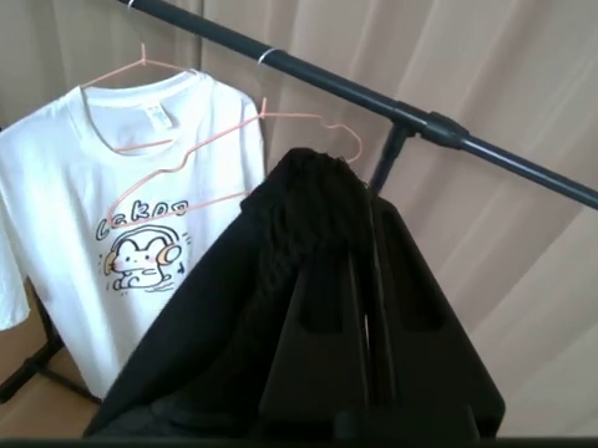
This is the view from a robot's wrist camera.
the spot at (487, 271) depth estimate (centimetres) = 84.6
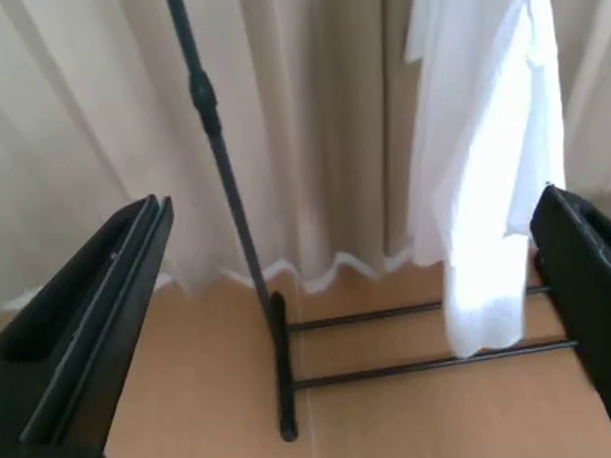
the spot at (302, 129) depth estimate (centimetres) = 104.8
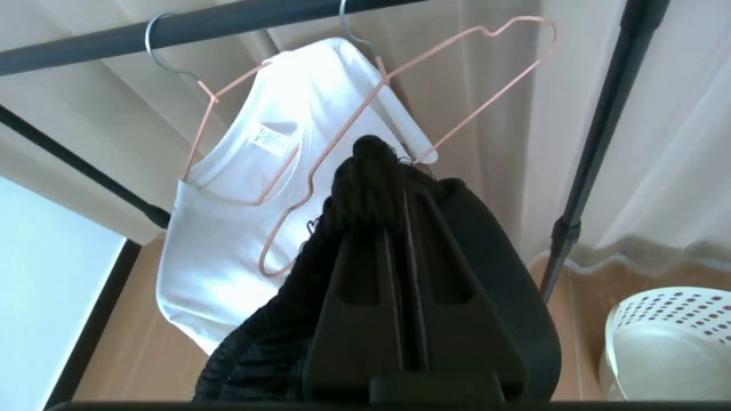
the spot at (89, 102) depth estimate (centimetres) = 87.6
